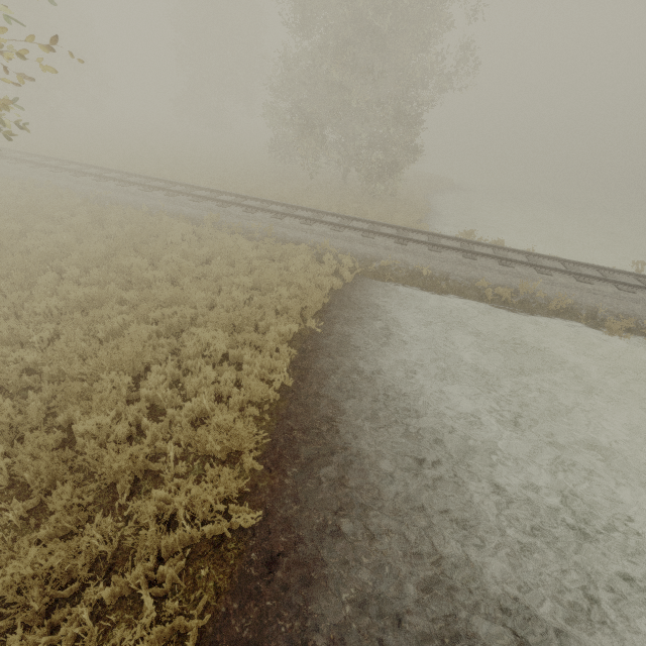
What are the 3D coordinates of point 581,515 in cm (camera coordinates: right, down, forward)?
(434, 323, 542)

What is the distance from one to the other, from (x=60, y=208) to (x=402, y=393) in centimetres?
1558

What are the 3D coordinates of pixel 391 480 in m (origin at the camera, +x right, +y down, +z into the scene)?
(1.14, 2.64, 5.39)

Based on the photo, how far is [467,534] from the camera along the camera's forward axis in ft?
15.9

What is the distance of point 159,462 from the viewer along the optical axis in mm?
5098

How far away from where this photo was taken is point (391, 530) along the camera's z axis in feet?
15.5

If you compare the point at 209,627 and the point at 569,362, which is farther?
the point at 569,362

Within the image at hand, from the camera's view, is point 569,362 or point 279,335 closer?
point 279,335

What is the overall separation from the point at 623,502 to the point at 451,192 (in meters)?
30.7

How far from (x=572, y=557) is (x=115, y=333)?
9450mm

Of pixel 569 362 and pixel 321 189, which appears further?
pixel 321 189

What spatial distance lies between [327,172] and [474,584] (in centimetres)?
2959

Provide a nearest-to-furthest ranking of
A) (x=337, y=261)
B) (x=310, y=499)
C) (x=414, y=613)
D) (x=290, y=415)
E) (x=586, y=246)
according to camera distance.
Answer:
(x=414, y=613)
(x=310, y=499)
(x=290, y=415)
(x=337, y=261)
(x=586, y=246)

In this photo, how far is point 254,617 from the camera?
12.2 feet

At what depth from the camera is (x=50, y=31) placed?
99.3 feet

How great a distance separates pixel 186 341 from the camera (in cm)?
725

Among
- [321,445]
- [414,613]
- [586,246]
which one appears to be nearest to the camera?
[414,613]

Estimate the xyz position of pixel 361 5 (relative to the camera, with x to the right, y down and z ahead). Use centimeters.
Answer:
(193, -1580, 1608)

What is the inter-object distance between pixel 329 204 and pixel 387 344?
13686mm

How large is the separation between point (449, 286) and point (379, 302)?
3104 millimetres
